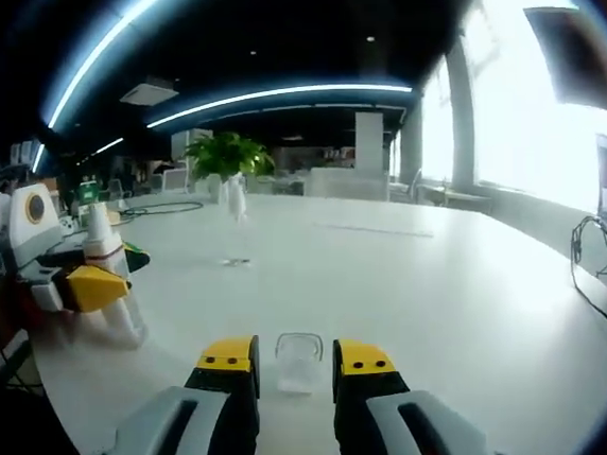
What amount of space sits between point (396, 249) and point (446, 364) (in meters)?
0.283

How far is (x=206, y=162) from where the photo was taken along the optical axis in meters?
0.801

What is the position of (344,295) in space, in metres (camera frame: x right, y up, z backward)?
(0.045, -0.075, -0.238)

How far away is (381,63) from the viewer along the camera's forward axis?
2619mm

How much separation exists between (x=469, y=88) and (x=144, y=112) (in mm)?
5497

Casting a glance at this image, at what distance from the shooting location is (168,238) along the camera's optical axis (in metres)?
0.431

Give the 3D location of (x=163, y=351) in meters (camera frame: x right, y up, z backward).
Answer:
(-0.110, -0.097, -0.132)

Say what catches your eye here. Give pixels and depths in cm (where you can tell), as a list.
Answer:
- small clear plastic cover (297, 361)
- white vase (237, 199): 29.6 cm
- worktop (411, 289): 24.6 cm
- pale upright pump bottle (104, 237)

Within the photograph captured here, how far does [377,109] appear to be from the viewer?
434.9 cm

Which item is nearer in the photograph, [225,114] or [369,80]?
[369,80]

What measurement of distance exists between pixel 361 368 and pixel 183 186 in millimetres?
3526

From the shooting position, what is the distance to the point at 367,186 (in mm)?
1182

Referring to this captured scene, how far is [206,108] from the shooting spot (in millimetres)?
3936

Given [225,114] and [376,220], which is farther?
[225,114]

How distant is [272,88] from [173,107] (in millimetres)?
2133

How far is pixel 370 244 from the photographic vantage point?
0.419 metres

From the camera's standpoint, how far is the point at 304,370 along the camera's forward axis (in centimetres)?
13.3

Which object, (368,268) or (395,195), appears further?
(395,195)
